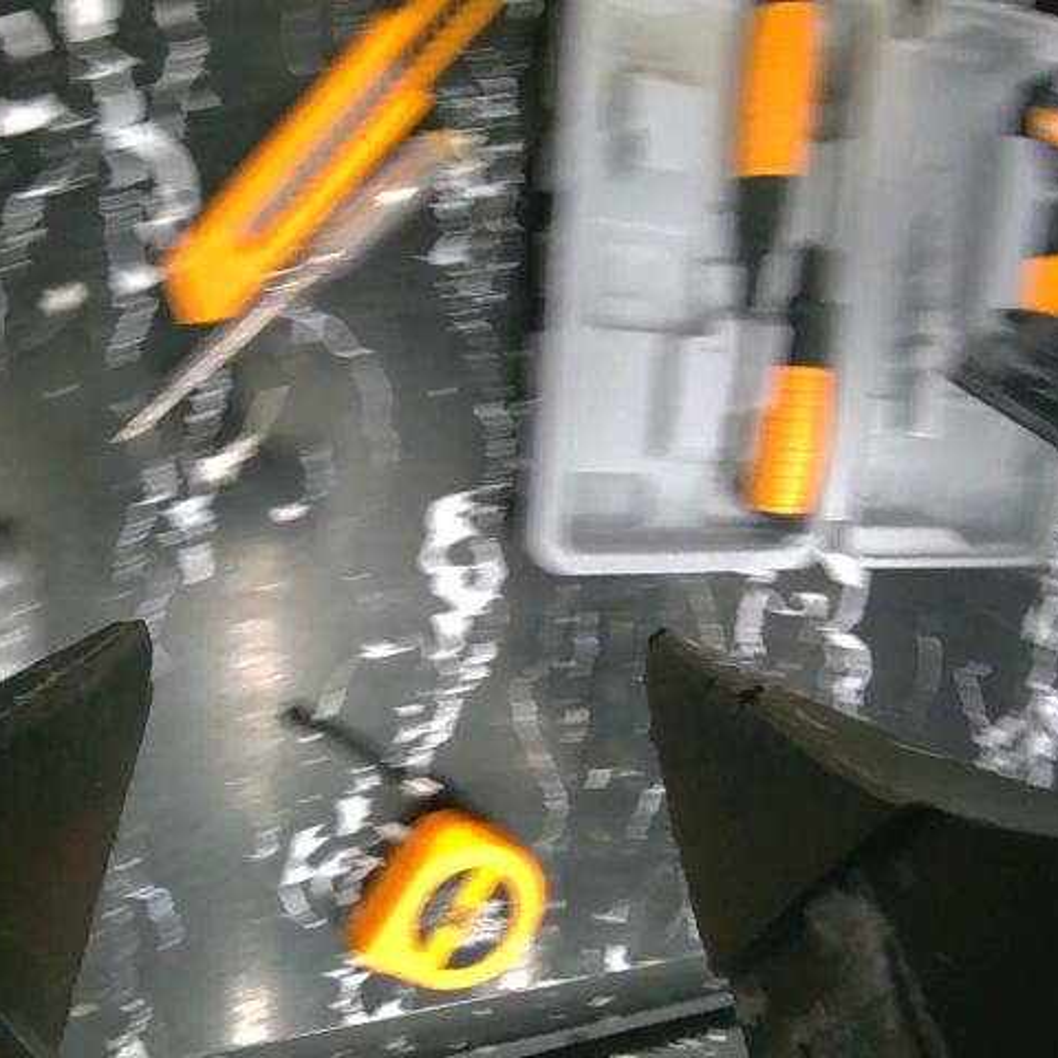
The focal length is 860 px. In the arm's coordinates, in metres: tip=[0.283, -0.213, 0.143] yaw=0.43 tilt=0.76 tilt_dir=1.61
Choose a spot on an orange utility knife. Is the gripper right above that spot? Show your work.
Orange utility knife: pixel (369, 100)
Where the gripper would land: (254, 527)
Error right in the picture ≈ 0.032 m
Error up in the picture ≈ 0.126 m
Picture right, in the arm's axes = (cos(yaw), sin(yaw)) = (cos(0.43), sin(0.43)) = (0.909, 0.417)
Picture up, in the arm's axes = (-sin(yaw), cos(yaw)) = (-0.417, 0.909)
Move = error right * picture right + error up * picture up = 0.032 * (0.909, 0.417) + 0.126 * (-0.417, 0.909) = (-0.023, 0.128) m
Goal = tip + move = (0.283, -0.213) + (-0.023, 0.128) = (0.260, -0.085) m
Length of the move = sqrt((-0.023)^2 + 0.128^2) = 0.130 m
Lined up (within 0.02 m)? 0.130 >= 0.02, so no
